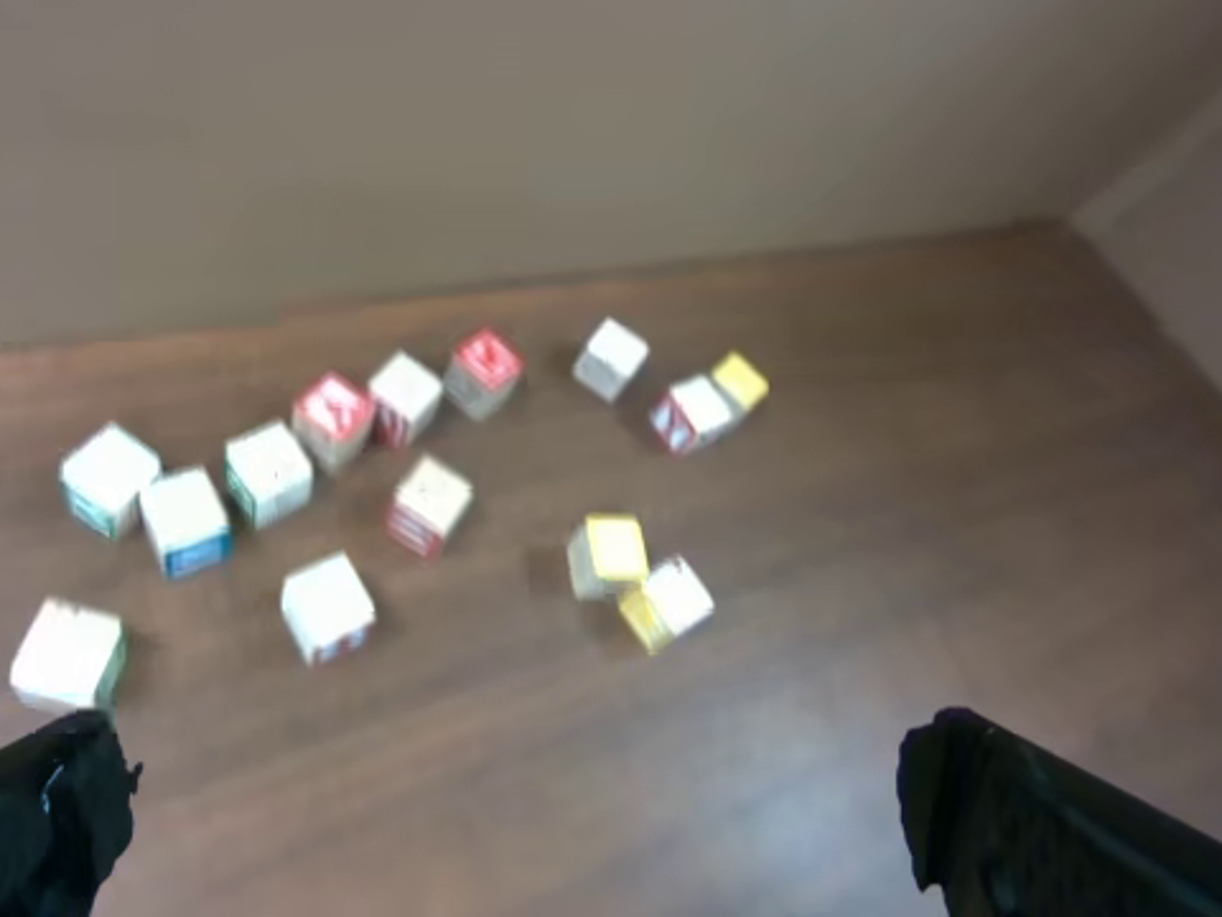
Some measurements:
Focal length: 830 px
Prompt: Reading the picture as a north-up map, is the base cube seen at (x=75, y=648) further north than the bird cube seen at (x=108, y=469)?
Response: No

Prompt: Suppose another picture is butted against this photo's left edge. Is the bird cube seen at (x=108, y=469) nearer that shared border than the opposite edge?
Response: Yes

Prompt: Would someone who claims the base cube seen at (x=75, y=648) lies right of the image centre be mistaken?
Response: Yes

